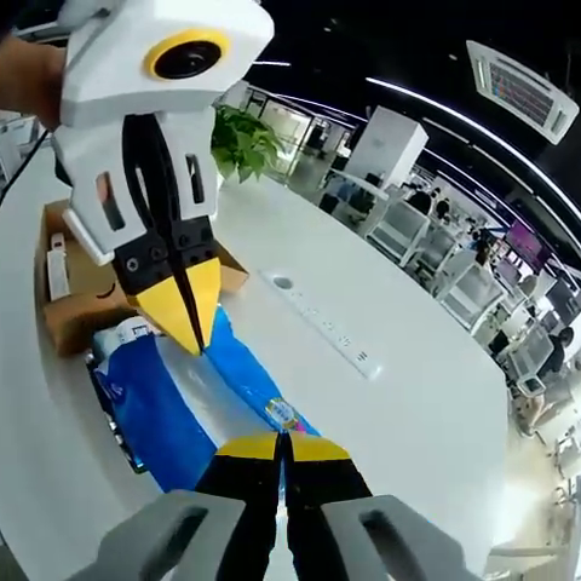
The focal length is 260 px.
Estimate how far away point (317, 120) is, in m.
4.918
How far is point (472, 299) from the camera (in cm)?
172.3
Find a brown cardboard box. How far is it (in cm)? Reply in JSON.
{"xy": [96, 305], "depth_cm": 22.7}
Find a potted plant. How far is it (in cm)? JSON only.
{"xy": [243, 144], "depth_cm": 56.2}
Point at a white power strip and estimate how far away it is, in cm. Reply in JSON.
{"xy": [357, 356], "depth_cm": 43.7}
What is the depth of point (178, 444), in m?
0.108
